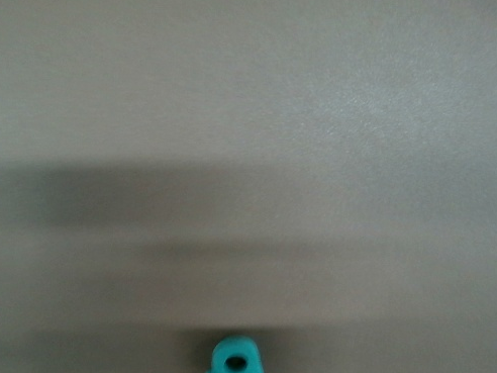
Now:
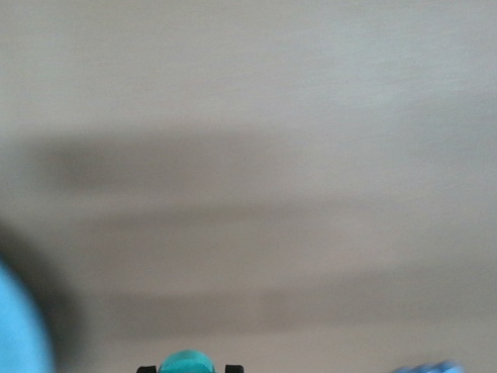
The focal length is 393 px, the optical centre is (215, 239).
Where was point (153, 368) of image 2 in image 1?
on the gripper
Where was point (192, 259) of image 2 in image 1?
[8, 284]
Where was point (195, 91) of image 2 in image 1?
[5, 93]
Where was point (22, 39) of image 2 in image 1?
out of view
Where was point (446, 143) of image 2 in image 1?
[287, 168]
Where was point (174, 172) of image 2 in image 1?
out of view
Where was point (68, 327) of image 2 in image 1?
out of view
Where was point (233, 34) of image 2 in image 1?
[46, 33]
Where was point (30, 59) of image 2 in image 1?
out of view
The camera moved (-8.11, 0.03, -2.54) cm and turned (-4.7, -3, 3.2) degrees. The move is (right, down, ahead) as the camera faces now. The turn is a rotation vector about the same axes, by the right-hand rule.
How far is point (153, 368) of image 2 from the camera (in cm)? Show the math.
Match in image 1: it moves with the camera, so can't triangulate
Depth ≈ 15.9 cm
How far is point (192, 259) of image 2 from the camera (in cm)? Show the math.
Match in image 1: (8, 284)
Lens distortion: small
Corrected for the turn = (8, 284) rotated by (4.7, 3, -3.2) degrees = (37, 261)
Disparity in x = 37 - 192 = -155 px
Pixels from centre = 37 - 215 = -178 px
Depth = (focal length × move right - pixels from centre × move ahead) / disparity = (393 × (-8.11) - (-178) × (-2.54)) / (-155) = (-3187.23 - 452.12) / (-155) = -3639.35 / (-155) = 23.5 cm
